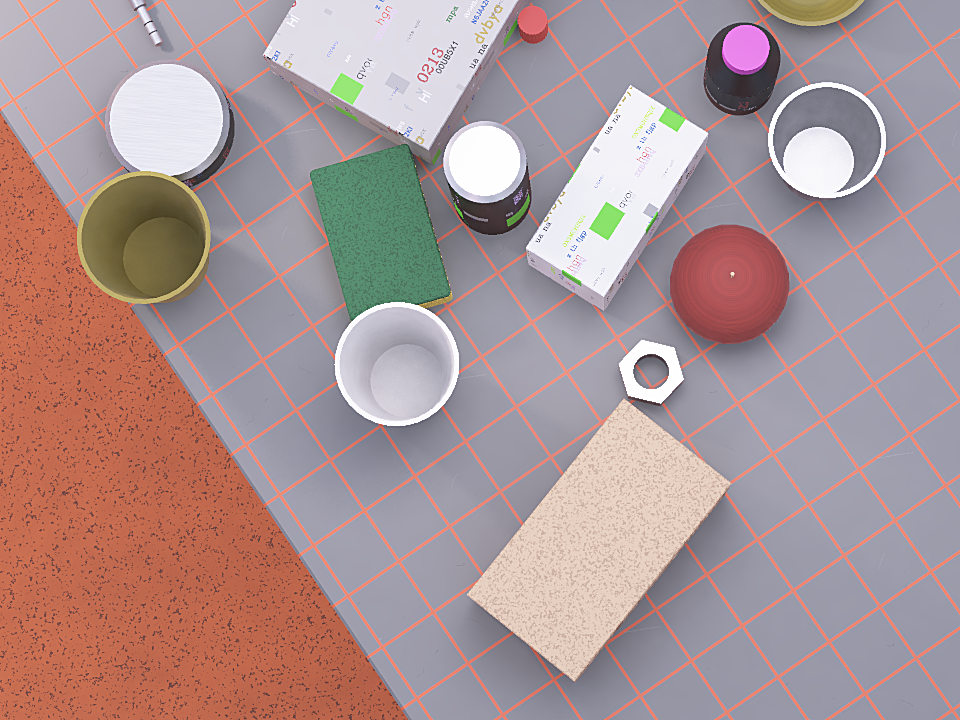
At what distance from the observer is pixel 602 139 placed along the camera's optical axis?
73.77 inches

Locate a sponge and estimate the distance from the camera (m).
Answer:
(380,231), 1.916 m

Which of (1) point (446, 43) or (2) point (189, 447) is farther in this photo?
(2) point (189, 447)

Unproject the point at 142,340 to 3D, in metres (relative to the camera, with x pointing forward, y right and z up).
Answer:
(2.569, -0.304, 0.018)

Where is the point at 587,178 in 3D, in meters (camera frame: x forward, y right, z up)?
(1.871, 0.070, 0.119)

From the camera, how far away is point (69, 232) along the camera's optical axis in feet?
8.476

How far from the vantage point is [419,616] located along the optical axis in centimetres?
191.4

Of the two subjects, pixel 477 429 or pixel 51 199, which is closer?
pixel 477 429

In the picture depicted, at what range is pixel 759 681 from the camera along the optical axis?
1.899m

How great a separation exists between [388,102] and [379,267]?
0.110 meters

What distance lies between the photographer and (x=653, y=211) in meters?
1.867

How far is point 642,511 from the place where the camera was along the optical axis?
1.830 m

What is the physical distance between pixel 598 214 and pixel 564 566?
9.13 inches

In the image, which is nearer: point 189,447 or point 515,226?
point 515,226

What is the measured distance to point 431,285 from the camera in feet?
6.265

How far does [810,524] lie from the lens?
1.910 m

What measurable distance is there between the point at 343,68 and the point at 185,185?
135mm

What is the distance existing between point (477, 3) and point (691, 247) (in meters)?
0.218

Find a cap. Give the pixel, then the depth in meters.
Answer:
[533,24], 1.931 meters
